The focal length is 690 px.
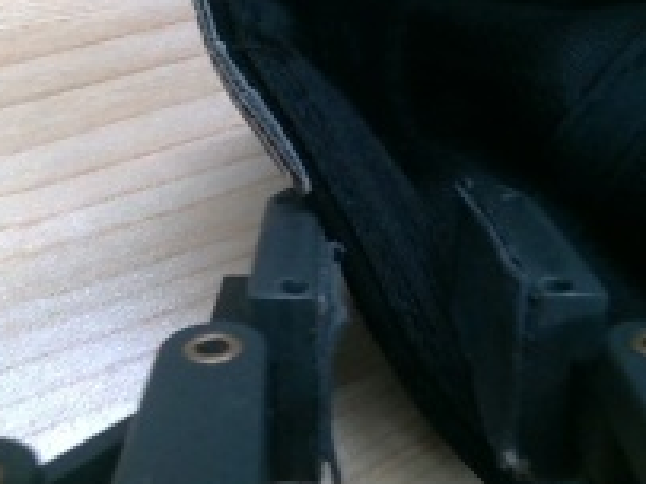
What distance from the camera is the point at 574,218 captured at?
118mm

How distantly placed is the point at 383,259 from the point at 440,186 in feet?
0.08

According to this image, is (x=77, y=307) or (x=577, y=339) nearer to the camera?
(x=577, y=339)

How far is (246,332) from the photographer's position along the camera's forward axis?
72mm

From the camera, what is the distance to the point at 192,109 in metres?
0.14

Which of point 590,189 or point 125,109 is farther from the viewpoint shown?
point 125,109

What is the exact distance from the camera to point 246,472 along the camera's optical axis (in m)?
0.06

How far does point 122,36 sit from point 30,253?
0.05 metres

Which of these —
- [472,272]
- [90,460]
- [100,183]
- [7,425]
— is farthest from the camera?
[100,183]

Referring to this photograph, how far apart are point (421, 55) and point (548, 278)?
0.06 metres

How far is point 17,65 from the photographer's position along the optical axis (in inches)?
5.48

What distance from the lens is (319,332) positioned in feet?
0.25

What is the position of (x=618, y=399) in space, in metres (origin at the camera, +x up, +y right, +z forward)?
(-0.015, 0.028, 0.066)

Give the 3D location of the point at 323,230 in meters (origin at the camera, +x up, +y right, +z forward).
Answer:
(0.002, 0.000, 0.093)

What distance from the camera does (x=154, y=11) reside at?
0.15m

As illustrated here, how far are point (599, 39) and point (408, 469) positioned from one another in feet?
0.28

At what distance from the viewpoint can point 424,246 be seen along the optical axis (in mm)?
98

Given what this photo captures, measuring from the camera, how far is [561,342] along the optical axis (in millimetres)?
74

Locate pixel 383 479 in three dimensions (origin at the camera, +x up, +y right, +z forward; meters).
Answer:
(-0.039, 0.010, 0.117)

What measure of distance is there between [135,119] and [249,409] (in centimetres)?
9.2

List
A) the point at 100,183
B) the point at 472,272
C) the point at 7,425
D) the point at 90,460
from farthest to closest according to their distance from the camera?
the point at 100,183, the point at 7,425, the point at 472,272, the point at 90,460

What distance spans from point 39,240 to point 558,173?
92 millimetres

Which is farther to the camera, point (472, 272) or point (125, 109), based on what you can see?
point (125, 109)
